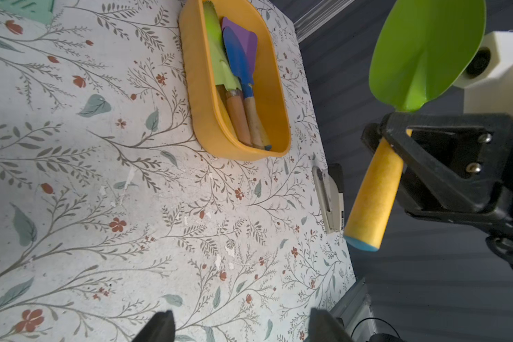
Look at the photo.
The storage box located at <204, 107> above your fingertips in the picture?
Yes.
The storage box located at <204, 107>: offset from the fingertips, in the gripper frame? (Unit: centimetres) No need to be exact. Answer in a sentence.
The fingertips will meet the storage box located at <204, 107> after a gripper-frame move of 4 centimetres to the left, 5 centimetres up and 23 centimetres forward.
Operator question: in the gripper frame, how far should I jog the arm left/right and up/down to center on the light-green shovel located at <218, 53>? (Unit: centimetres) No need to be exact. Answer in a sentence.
Shift 3 centimetres to the left and 10 centimetres up.
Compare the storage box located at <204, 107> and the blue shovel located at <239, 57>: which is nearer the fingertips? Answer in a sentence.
The storage box, it's closer.
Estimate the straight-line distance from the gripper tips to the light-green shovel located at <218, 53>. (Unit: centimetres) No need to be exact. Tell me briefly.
Close to 34 centimetres.
